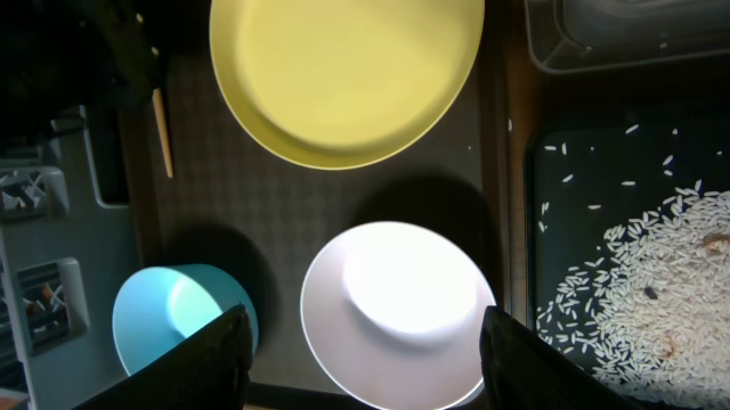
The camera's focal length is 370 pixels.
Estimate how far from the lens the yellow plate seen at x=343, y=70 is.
253 millimetres

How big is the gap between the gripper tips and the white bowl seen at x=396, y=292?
171 millimetres

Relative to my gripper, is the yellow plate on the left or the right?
left

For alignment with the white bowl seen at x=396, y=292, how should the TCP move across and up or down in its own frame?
24 millimetres right; 95 millimetres down

